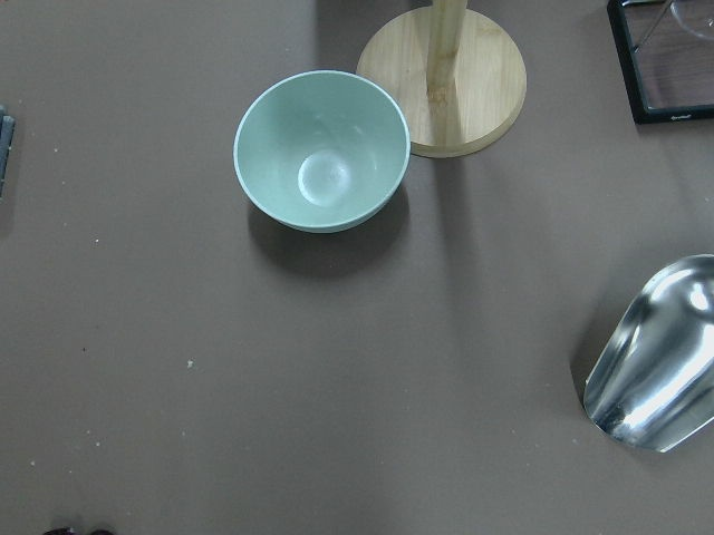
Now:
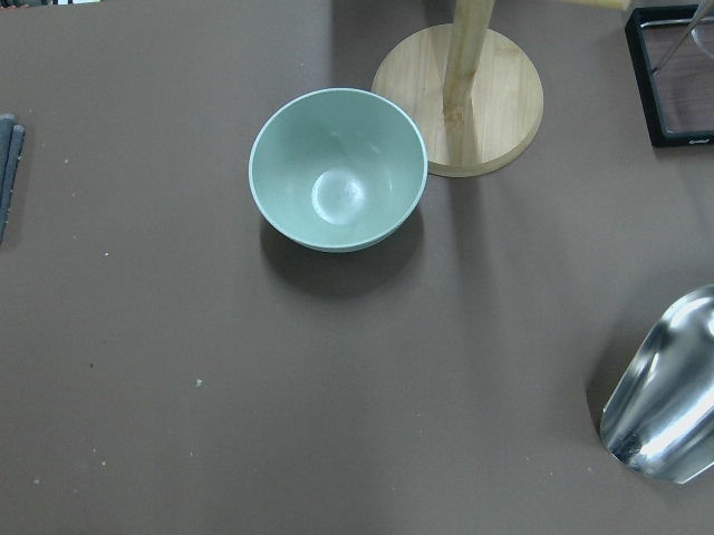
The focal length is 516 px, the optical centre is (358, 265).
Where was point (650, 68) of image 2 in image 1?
[632, 46]
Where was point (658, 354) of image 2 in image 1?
[640, 327]
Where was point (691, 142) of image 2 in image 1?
[673, 117]
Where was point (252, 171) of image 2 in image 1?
[237, 154]
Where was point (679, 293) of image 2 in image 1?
[660, 266]
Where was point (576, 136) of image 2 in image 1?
[559, 115]
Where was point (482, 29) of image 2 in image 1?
[461, 8]
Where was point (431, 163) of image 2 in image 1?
[415, 144]
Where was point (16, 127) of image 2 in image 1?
[6, 118]
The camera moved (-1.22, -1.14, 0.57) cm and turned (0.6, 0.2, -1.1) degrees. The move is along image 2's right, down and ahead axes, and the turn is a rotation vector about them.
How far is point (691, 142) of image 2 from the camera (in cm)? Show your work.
Match in image 1: (673, 117)
Lens distortion: small
Corrected for the turn = (673, 117) rotated by (-0.6, -0.2, 1.1) degrees = (672, 129)
Disparity in x = 672 - 691 = -19 px
Pixels from centre = 672 - 358 = 314 px
Depth = (focal length * move right - pixels from centre * move ahead) / disparity = (516 * (-1.22) - 314 * 0.57) / (-19) = (-629.52 - 178.98) / (-19) = -808.5 / (-19) = 42.6 cm
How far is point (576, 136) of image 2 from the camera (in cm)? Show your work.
Match in image 1: (559, 115)
Lens distortion: small
Corrected for the turn = (559, 115) rotated by (-0.6, -0.2, 1.1) degrees = (559, 125)
Disparity in x = 559 - 576 = -17 px
Pixels from centre = 559 - 358 = 201 px
Depth = (focal length * move right - pixels from centre * move ahead) / disparity = (516 * (-1.22) - 201 * 0.57) / (-17) = (-629.52 - 114.57) / (-17) = -744.09 / (-17) = 43.8 cm
